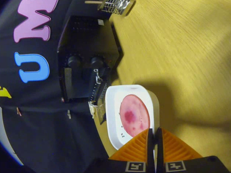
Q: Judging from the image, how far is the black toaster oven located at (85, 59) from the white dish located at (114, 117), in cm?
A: approx. 18.9 cm
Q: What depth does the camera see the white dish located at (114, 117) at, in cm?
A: approx. 26.8 cm
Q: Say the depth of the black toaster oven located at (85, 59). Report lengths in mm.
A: approx. 318 mm
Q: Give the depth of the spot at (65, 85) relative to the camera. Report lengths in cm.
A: approx. 40.5 cm
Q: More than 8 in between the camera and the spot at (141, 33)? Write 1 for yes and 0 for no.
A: 1
